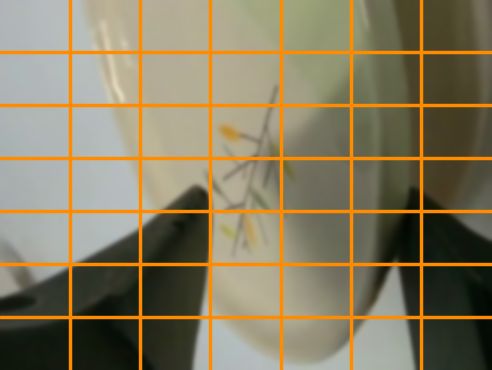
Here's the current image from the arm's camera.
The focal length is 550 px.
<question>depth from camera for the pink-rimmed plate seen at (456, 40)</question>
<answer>Roughly 161 millimeters.</answer>
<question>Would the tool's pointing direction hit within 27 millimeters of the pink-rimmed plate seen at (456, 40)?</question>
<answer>No.</answer>
